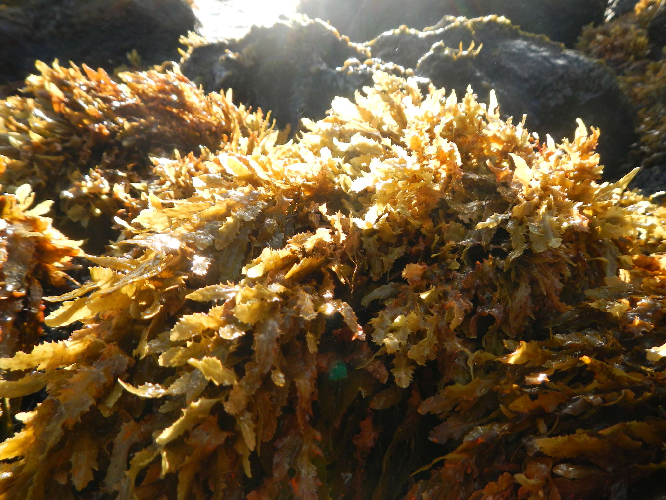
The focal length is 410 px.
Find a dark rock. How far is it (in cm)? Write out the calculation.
Position in the image: (519, 78)
Edge pixels: (383, 34), (633, 122)
Size in pixels = √((633 − 383)² + (122 − 34)²) = 265 px
Physical size ≈ 30.0 cm
Depth = focal length × physical size / size in pixels = 410 × 30.0 / 265 = 46.4 cm
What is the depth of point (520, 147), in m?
0.272
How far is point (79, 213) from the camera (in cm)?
32.8
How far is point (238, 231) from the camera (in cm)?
24.8
